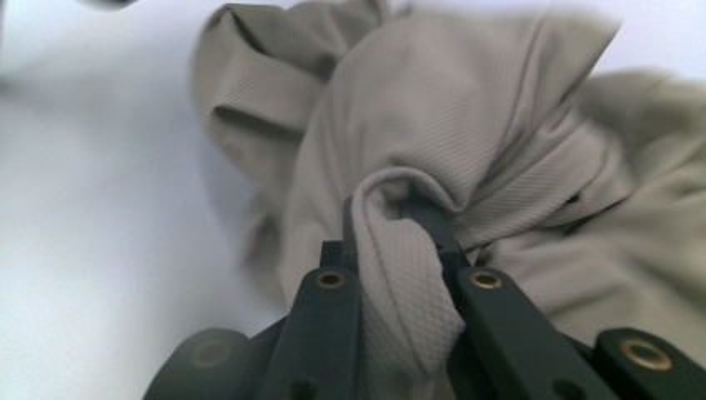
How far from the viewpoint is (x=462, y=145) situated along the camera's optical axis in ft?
0.340

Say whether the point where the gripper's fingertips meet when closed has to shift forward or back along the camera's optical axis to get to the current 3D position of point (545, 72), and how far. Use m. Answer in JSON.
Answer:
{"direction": "forward", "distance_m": 0.023}

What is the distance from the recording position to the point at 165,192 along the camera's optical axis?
0.200 meters

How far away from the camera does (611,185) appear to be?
140 millimetres

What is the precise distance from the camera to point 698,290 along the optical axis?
111 mm

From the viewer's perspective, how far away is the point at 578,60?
0.135m

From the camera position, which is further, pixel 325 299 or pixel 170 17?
pixel 170 17

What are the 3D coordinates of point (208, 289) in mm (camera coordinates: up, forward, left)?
(-42, 168, 67)

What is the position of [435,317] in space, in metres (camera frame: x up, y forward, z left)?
(-0.022, 0.067, -0.015)

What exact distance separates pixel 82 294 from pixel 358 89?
0.520 feet

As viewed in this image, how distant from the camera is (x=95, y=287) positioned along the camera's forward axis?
0.558 feet

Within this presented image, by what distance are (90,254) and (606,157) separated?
24.0 cm

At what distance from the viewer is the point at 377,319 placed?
6.9 centimetres

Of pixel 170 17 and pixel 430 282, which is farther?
pixel 170 17

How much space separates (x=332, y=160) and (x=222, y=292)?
8.5 centimetres

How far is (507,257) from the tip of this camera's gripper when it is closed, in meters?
0.051

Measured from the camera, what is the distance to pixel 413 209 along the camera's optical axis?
0.316 ft

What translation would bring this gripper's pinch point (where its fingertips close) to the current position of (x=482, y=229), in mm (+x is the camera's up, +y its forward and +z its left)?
(-4, 19, -38)

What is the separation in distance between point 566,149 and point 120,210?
0.704 ft

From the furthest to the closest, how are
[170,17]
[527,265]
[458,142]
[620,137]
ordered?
[170,17] > [620,137] > [527,265] > [458,142]

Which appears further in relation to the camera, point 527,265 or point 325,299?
point 527,265

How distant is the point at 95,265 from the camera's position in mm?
177

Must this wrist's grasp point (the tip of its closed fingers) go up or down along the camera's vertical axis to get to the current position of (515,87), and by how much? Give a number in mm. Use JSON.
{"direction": "up", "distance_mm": 43}

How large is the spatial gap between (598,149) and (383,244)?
111 mm

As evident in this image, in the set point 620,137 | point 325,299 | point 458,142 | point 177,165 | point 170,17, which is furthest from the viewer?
point 170,17

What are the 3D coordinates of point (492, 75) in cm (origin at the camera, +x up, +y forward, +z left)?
(4.1, 12.1, -4.7)

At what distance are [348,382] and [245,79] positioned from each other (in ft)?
0.486
